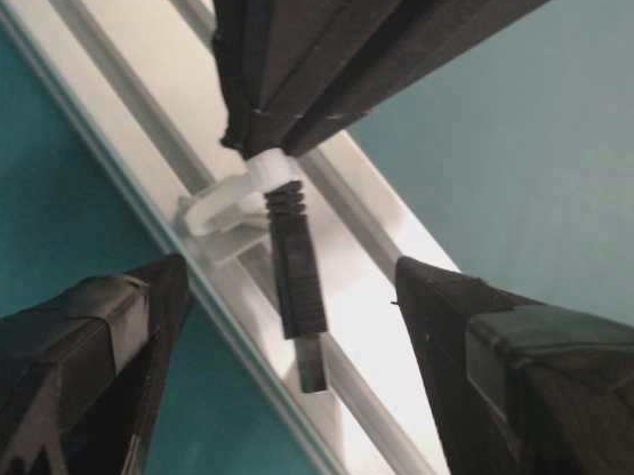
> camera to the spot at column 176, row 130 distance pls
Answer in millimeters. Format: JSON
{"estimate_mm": 200}
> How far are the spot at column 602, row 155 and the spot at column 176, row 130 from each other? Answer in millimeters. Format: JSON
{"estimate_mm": 145}
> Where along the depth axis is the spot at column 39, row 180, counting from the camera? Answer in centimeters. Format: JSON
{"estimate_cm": 21.9}
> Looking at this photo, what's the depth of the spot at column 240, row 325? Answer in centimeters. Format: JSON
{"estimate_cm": 18.1}
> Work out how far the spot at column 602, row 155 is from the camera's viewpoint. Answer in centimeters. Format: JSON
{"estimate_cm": 25.0}
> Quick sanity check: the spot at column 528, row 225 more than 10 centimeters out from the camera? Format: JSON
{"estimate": true}
